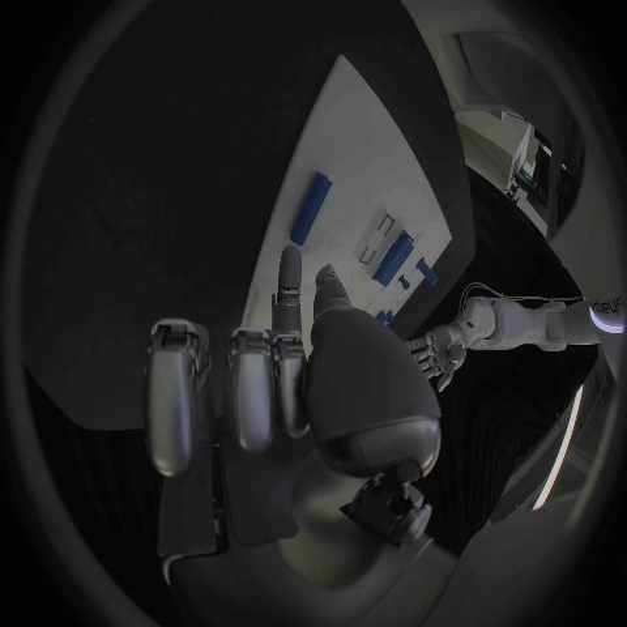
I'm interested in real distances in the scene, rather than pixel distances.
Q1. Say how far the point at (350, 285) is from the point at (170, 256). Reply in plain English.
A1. I'd say 0.216 m.

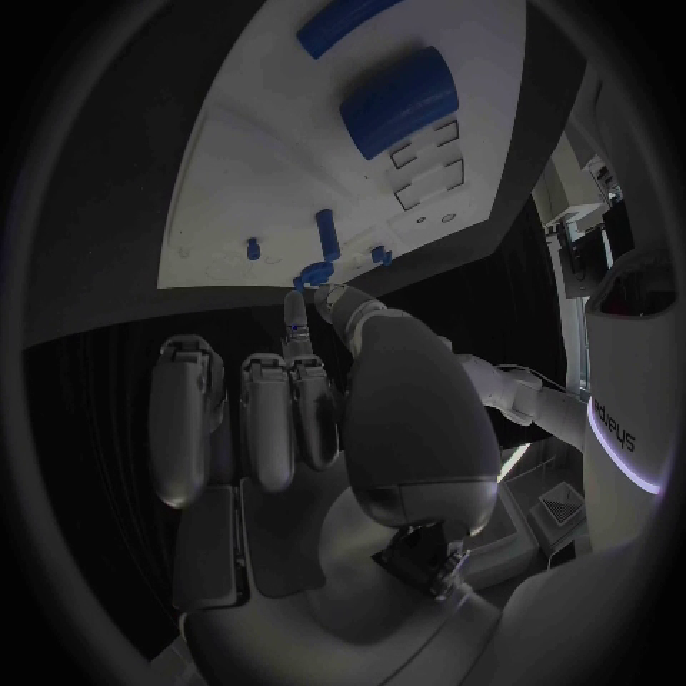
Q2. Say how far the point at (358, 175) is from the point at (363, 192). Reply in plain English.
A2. I'd say 0.026 m.

